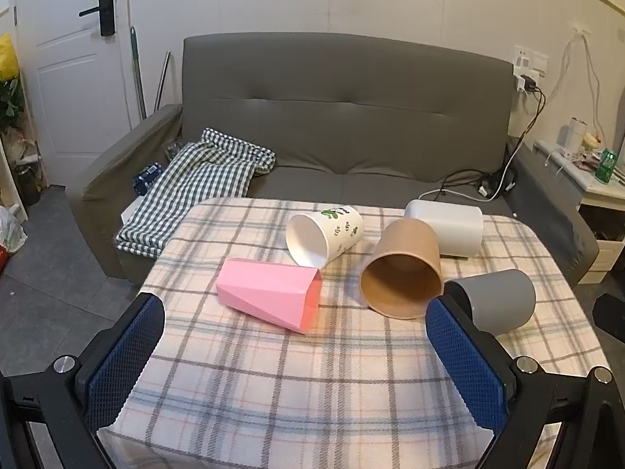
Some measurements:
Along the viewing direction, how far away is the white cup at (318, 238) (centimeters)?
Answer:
36.1 centimeters.
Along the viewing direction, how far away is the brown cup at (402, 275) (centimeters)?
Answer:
36.9 centimeters.
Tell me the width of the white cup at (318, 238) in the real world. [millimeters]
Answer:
58 millimeters
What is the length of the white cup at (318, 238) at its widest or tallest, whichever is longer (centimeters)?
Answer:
I'd put the white cup at (318, 238) at 9.6 centimeters.
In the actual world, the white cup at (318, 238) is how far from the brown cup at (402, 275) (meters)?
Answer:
Best guess: 0.115 meters.
